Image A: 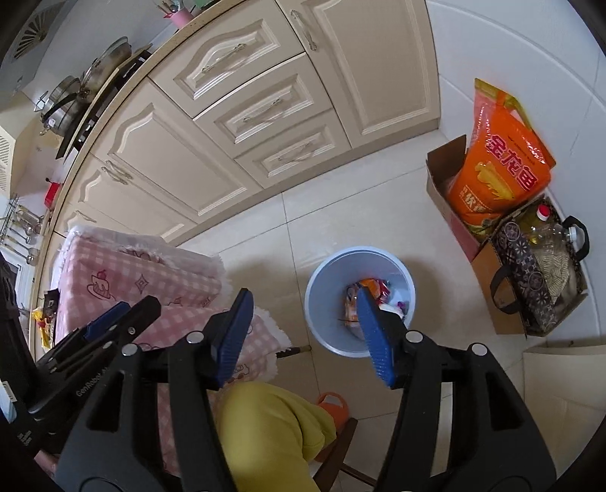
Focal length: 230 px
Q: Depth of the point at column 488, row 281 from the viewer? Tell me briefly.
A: 481 millimetres or so.
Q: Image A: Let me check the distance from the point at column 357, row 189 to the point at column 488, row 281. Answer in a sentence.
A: They're about 585 millimetres apart.
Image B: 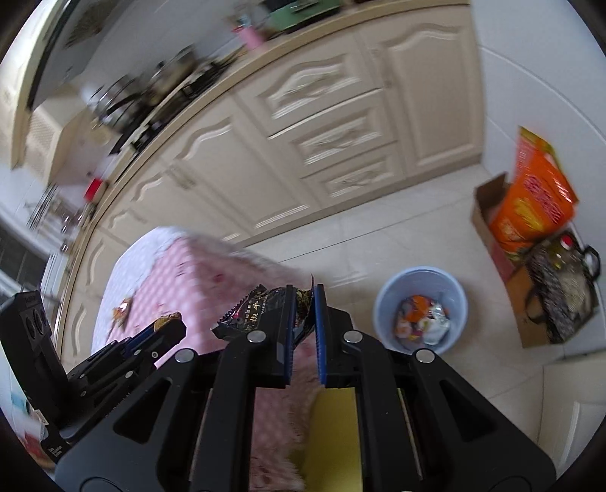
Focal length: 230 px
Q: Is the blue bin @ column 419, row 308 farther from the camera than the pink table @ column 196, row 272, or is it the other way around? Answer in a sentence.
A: The farther one is the blue bin.
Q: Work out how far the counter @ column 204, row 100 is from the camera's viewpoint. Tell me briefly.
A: Maybe 595 millimetres.
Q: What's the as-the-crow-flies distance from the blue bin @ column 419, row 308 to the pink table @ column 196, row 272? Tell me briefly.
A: Around 682 millimetres.
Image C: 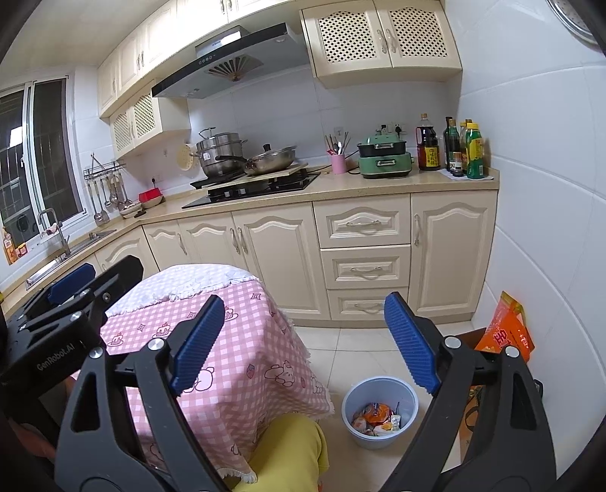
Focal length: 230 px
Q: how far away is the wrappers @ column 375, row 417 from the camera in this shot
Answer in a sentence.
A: It's roughly 652 millimetres from the lens.
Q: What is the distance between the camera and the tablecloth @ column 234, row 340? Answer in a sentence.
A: It's about 367 millimetres away.
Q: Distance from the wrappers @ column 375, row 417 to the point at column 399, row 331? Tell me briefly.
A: Looks like 887 millimetres.
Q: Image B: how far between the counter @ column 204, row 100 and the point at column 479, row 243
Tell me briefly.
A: About 1098 millimetres, straight-line.
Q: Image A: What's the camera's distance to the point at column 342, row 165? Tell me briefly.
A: Somewhere near 956 millimetres.
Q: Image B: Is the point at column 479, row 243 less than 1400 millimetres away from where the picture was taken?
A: Yes.
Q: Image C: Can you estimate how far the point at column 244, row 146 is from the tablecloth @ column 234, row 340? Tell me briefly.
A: Roughly 1425 millimetres in a straight line.
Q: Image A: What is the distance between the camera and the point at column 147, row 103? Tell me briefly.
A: 510 millimetres, roughly.
